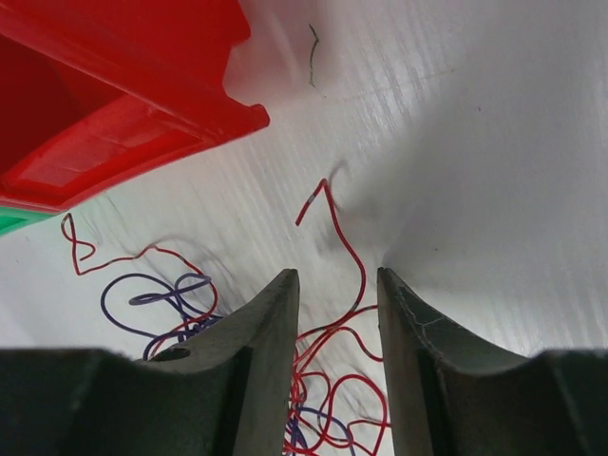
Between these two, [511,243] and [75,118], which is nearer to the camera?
[511,243]

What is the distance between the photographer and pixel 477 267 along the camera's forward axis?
0.13m

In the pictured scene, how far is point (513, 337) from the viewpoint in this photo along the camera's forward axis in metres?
0.14

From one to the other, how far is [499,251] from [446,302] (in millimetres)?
29

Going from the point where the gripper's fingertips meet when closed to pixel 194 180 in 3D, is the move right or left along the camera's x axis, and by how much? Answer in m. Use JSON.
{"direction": "left", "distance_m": 0.057}

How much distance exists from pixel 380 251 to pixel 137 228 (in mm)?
133

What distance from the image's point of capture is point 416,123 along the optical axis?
116 mm

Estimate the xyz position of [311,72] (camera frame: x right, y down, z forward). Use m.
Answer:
(0.002, -0.047, 0.125)

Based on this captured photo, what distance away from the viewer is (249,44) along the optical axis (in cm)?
13.1

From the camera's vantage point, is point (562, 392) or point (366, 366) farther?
point (366, 366)

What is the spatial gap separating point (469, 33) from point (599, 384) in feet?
0.30

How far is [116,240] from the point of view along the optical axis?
0.765 ft

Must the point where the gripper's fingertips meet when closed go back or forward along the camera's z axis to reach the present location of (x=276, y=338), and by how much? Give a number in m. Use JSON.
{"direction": "back", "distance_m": 0.064}

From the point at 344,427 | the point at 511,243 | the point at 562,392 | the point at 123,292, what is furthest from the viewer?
the point at 123,292

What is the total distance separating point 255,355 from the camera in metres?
0.08

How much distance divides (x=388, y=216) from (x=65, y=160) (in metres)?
0.10

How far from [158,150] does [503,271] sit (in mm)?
112

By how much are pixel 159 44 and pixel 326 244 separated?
0.09m

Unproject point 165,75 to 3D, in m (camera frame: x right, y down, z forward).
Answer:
(-0.029, -0.032, 0.089)

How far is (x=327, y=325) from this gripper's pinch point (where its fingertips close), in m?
0.04

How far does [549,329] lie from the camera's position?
0.13 meters

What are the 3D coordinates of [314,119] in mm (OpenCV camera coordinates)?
(4, -35, 132)

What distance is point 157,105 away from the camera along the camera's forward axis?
0.311ft

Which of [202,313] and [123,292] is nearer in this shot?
[202,313]

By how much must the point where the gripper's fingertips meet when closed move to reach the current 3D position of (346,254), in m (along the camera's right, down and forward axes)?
(0.004, -0.007, 0.005)

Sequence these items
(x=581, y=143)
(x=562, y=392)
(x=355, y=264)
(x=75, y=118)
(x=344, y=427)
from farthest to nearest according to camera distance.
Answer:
(x=344, y=427)
(x=75, y=118)
(x=355, y=264)
(x=581, y=143)
(x=562, y=392)

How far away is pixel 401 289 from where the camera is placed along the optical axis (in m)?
0.12
